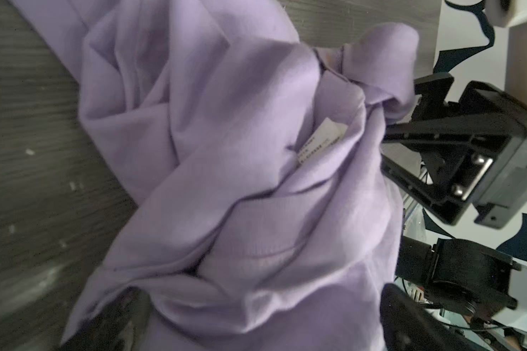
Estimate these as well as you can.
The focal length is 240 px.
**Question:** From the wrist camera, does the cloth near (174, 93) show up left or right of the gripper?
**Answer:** left

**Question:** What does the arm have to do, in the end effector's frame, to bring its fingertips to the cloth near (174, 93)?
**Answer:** 2.8 cm left, 7.1 cm up, 2.2 cm forward

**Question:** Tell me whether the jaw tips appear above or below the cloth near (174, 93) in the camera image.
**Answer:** below

